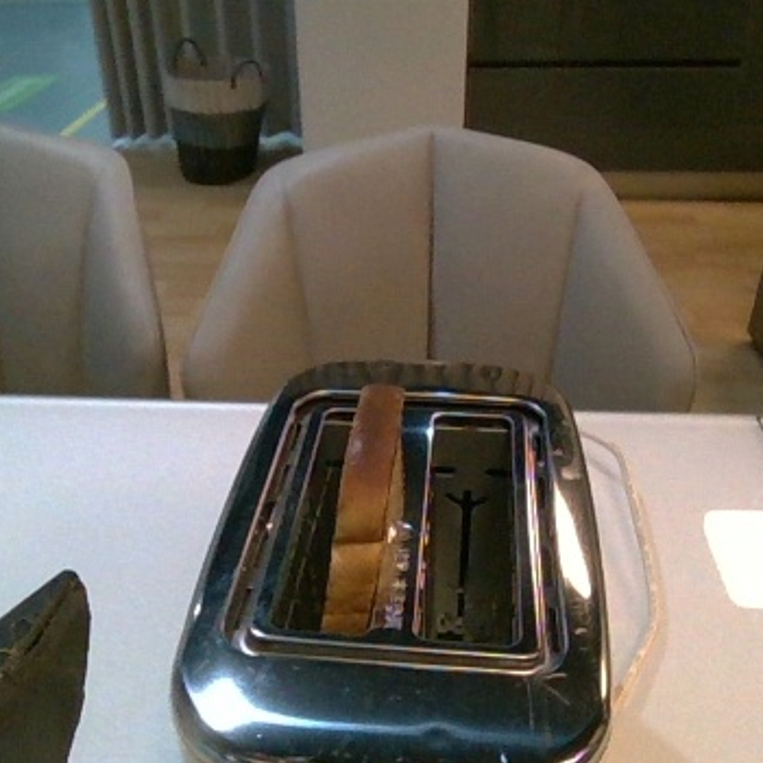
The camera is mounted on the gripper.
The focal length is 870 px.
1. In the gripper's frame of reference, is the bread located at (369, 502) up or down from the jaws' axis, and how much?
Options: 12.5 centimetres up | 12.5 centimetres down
12.5 centimetres down
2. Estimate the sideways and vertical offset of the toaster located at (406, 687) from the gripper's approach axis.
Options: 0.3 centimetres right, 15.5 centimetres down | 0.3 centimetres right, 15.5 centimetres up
0.3 centimetres right, 15.5 centimetres down
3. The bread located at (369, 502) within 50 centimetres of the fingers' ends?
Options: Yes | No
Yes
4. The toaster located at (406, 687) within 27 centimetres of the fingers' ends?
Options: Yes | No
Yes
